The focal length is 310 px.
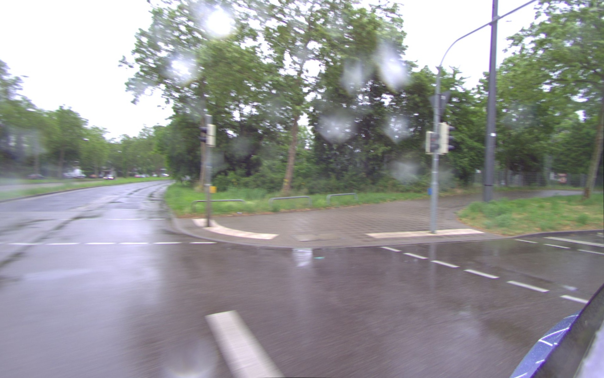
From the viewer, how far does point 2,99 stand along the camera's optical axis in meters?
41.9

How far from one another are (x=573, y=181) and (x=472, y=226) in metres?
31.8

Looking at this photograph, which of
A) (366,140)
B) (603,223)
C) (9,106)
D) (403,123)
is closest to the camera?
(603,223)

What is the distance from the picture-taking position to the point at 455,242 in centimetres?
794

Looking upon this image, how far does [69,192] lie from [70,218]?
53.2 feet

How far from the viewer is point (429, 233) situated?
8898 millimetres

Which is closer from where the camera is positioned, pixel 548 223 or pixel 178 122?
pixel 548 223

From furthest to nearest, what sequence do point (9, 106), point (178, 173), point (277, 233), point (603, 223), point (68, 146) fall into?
1. point (68, 146)
2. point (9, 106)
3. point (178, 173)
4. point (603, 223)
5. point (277, 233)

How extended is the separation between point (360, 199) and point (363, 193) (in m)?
2.84

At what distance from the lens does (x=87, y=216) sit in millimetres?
10633

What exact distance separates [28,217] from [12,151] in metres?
82.5

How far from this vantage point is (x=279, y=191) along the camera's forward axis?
18224 mm

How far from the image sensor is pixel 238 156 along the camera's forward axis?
26597 millimetres

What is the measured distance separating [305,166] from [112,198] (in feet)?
46.5

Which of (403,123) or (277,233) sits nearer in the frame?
(277,233)

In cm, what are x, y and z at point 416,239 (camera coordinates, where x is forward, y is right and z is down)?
(815, 309, 136)

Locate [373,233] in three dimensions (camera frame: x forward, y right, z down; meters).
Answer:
(8.69, 2.10, 1.28)

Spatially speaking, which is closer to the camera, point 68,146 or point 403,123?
point 403,123

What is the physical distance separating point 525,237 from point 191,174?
101 ft

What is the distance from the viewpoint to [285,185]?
1771cm

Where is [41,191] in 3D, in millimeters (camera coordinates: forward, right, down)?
(19749, -16233, 389)

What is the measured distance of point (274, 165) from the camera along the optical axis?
1106 inches

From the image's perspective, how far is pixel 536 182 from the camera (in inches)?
1043
